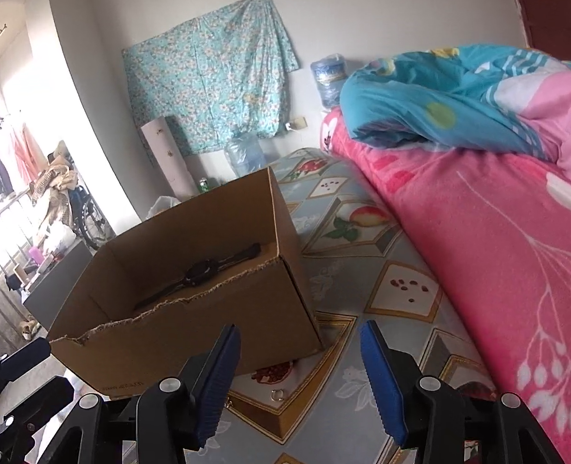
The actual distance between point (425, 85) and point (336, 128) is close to 0.3 m.
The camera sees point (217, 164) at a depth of 2.3 m.
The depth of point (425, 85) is 0.5 m.
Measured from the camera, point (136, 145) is 2.0 m away.
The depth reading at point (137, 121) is 2.0 m.
